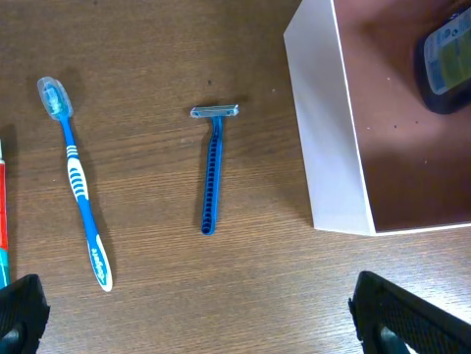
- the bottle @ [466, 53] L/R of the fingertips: Right.
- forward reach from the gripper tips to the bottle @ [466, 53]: 20.2 cm.
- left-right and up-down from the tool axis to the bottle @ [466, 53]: Right by 21.3 cm and up by 5.0 cm.
